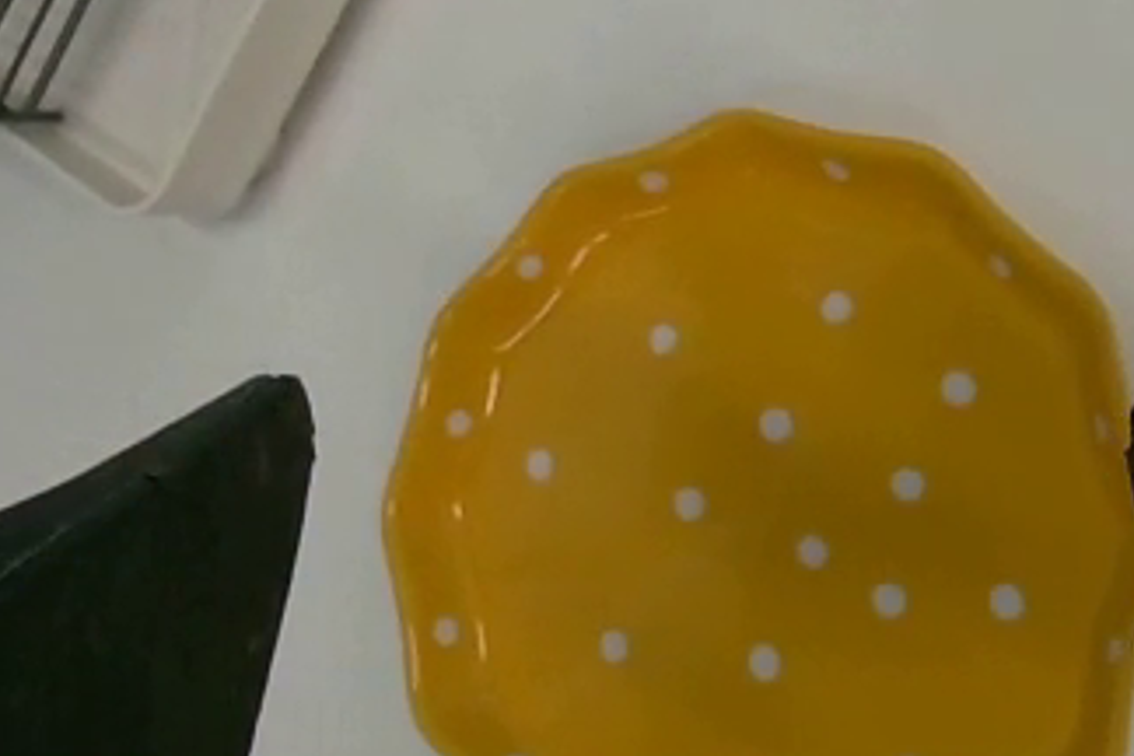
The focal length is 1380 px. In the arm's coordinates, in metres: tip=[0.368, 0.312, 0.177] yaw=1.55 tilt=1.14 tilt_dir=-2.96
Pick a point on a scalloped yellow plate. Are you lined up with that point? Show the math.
Scalloped yellow plate: at (771, 544)
Going straight down, the gripper lands at: (1041, 481)
Error right in the image ≈ -0.066 m
Error up in the image ≈ -0.013 m
Image right, in the arm's axes = (cos(yaw), sin(yaw)) = (cos(1.55), sin(1.55)) = (0.021, 1.000)
Image up, in the arm's axes = (-sin(yaw), cos(yaw)) = (-1.000, 0.021)
Move = error right × image right + error up × image up = -0.066 × (0.021, 1.000) + (-0.013) × (-1.000, 0.021) = (0.012, -0.066) m
Goal = tip + move = (0.368, 0.312) + (0.012, -0.066) = (0.380, 0.246) m
Length of the move = √(0.012² + (-0.066)²) = 0.067 m
Lined up (within 0.02 m)? 0.067 ≥ 0.02, so no
